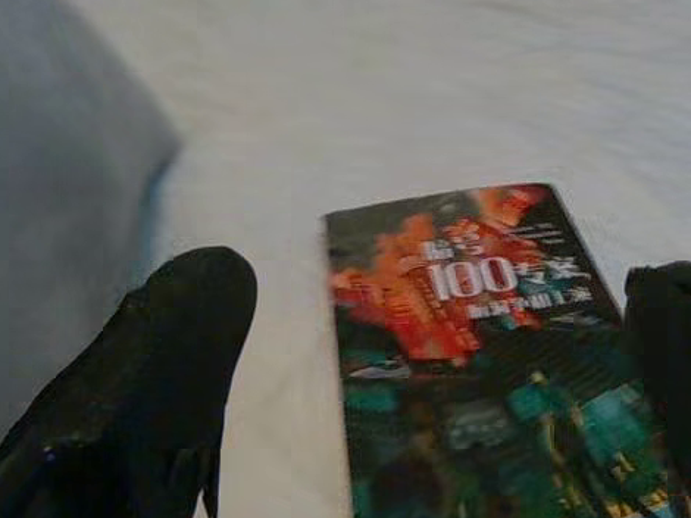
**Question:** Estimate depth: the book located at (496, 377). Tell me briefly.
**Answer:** Looks like 10.9 in.

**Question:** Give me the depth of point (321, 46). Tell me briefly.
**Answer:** Roughly 22.2 in from the viewpoint.

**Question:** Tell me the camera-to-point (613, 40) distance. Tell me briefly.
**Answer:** About 21.6 in.

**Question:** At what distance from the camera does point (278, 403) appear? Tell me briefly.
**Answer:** The camera is 11.2 in from point (278, 403).

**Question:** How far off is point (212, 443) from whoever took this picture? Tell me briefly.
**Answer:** Maybe 3.4 in.

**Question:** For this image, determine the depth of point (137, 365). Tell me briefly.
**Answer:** It's roughly 2.7 in from the lens.

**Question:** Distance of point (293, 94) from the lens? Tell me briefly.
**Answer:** It's 19.6 in away.

